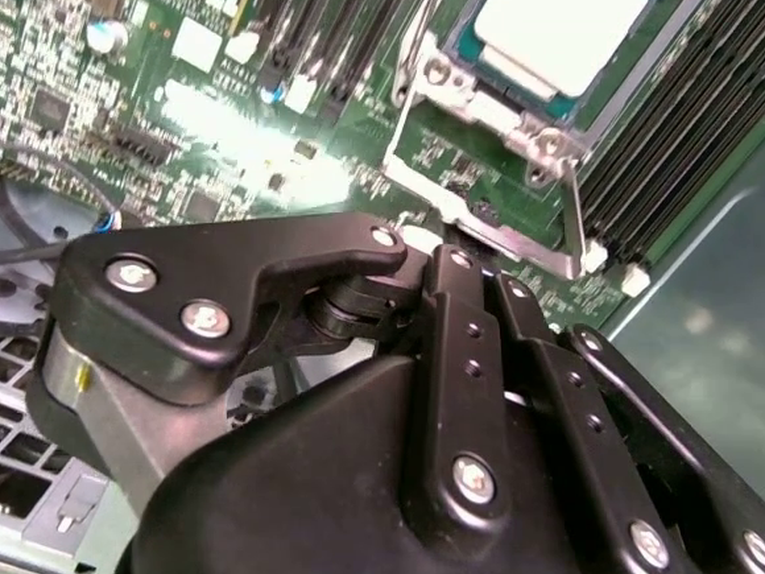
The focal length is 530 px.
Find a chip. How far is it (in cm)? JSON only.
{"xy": [49, 112], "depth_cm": 17.8}
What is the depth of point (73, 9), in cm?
16.4
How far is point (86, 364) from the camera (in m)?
0.07
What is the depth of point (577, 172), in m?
0.19
